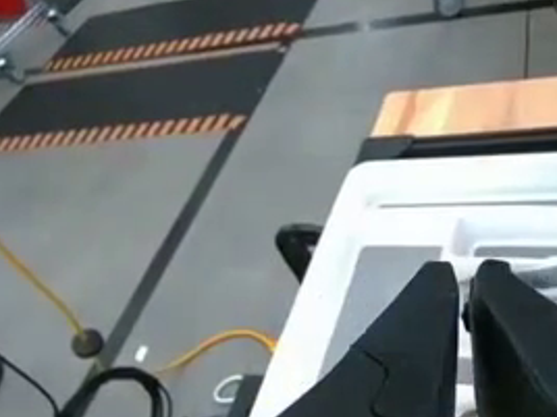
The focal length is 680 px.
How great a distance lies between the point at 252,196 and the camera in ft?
7.32

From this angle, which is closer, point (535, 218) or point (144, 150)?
point (535, 218)

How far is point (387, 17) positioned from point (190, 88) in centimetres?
87.0

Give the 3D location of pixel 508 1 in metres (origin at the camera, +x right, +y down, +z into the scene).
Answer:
(0.865, -0.787, 2.410)

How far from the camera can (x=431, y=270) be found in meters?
0.10

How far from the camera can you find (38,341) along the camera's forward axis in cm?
218.4

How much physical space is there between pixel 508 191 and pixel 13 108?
10.404 ft

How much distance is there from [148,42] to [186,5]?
12.21 inches

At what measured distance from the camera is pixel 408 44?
248.2cm

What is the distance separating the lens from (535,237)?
582mm

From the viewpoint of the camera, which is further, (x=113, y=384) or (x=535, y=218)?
(x=113, y=384)

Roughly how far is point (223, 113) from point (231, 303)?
3.130 ft

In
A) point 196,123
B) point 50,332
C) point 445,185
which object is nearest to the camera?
point 445,185

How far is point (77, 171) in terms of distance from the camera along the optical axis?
278.0 cm

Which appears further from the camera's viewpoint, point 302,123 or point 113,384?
point 302,123

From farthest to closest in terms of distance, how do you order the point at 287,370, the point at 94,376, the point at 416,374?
the point at 94,376 > the point at 287,370 > the point at 416,374

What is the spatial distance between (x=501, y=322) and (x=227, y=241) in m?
2.05

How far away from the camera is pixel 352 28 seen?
272.9cm

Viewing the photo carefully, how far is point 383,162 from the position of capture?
0.69 metres

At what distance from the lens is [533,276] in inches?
21.52

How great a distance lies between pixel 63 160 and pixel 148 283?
0.96 metres

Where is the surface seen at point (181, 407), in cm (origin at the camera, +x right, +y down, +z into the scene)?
(-22.9, 49.6, 176.8)

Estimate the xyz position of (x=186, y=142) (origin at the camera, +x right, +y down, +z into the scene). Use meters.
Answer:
(-0.330, -0.251, 2.614)
